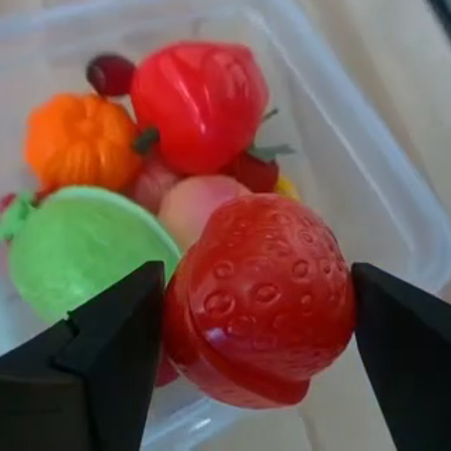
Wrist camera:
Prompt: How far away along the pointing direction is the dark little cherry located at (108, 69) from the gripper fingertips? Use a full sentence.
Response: For the fingertips to be even with the dark little cherry located at (108, 69), the arm must advance 4.5in.

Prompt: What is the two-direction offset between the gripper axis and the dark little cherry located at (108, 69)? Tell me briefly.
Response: Shift 2.3in left and 1.7in up.

